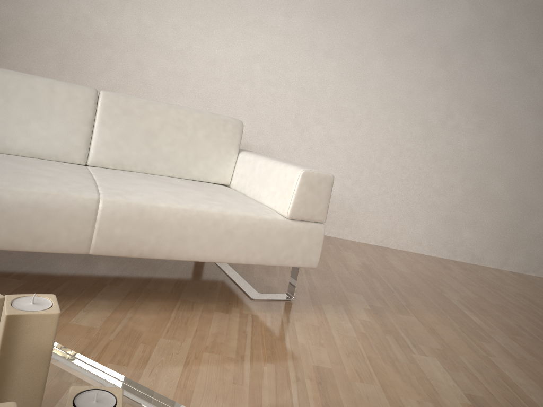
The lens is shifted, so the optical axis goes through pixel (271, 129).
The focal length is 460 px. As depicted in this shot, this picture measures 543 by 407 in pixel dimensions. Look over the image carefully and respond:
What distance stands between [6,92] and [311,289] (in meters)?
1.61

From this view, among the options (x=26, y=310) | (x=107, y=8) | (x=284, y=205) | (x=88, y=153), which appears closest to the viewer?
(x=26, y=310)

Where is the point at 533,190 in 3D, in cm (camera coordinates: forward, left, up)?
(369, -208, -49)

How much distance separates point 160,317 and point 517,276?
2981 millimetres

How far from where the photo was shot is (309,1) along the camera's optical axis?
144 inches

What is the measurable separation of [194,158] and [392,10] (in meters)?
2.24

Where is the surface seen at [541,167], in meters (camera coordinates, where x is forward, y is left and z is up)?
(3.70, -2.15, -0.30)

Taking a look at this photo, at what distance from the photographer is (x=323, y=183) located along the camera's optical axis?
1.86 meters

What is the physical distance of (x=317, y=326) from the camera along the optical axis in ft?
5.83

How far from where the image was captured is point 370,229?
366cm

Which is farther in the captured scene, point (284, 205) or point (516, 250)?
point (516, 250)

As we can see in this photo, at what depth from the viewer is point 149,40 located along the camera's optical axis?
143 inches

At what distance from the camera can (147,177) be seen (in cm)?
201

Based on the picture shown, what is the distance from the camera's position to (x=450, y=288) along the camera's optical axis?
2.76 meters

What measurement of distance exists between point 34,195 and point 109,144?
68cm

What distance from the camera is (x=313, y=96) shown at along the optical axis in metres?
3.66

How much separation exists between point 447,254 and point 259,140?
5.70 ft

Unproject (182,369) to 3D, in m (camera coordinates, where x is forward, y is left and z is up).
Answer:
(1.28, 0.25, -0.66)

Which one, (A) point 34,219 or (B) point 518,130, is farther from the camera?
(B) point 518,130

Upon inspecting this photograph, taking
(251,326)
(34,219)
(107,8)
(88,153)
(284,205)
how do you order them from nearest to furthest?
(34,219) → (251,326) → (284,205) → (88,153) → (107,8)

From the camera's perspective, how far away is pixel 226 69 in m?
3.64

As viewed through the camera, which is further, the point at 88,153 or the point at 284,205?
the point at 88,153

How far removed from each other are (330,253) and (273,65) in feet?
4.90
